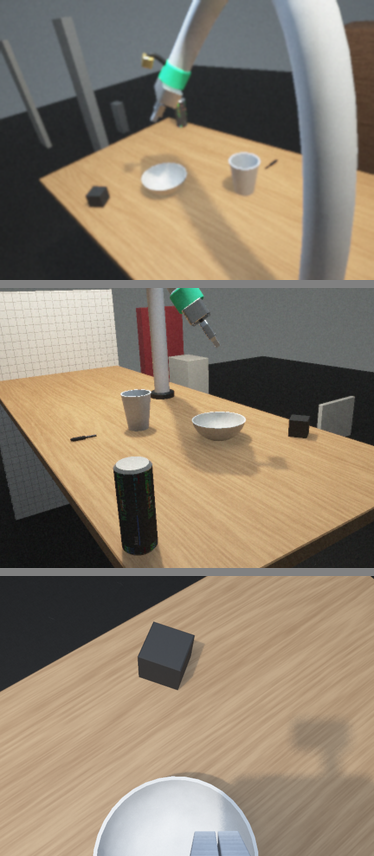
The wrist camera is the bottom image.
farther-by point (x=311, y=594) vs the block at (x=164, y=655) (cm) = 10.6
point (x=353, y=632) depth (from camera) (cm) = 46.7
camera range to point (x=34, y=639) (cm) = 127.3
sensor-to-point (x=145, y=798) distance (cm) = 34.0
